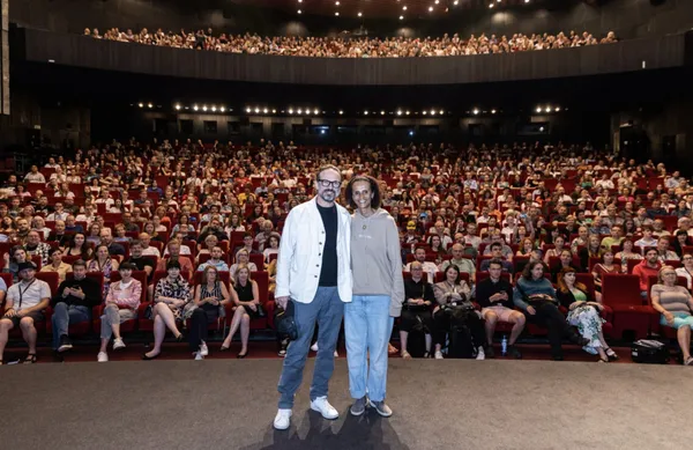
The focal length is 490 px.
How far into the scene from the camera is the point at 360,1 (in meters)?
19.9

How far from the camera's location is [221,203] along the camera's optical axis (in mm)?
9492

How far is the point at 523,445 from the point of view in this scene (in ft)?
8.28

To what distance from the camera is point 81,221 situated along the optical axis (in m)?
7.66

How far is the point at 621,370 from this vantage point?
3.60 meters

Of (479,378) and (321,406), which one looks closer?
(321,406)

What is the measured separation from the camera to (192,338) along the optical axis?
4719mm

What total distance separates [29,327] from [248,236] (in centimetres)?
276

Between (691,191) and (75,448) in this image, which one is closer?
(75,448)

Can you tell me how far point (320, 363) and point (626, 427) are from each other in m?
1.76

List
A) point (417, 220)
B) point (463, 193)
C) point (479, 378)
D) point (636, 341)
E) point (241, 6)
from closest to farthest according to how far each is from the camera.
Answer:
point (479, 378) < point (636, 341) < point (417, 220) < point (463, 193) < point (241, 6)

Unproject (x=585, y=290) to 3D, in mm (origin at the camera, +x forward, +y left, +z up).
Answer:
(5273, -2588, -714)

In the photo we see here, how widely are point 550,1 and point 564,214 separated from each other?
14.2 meters

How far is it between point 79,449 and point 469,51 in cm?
1622

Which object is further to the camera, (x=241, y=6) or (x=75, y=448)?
(x=241, y=6)

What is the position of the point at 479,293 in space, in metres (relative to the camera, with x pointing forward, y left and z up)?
(5.19, -1.42, -0.73)

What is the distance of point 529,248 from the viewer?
260 inches

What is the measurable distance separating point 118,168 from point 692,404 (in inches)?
496

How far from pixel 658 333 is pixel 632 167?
30.4ft

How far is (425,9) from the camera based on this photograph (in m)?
20.7

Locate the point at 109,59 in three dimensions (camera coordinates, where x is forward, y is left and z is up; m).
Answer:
(13.62, 6.66, 4.63)

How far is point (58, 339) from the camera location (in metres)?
4.68

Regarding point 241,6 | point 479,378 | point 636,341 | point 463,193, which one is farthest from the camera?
point 241,6
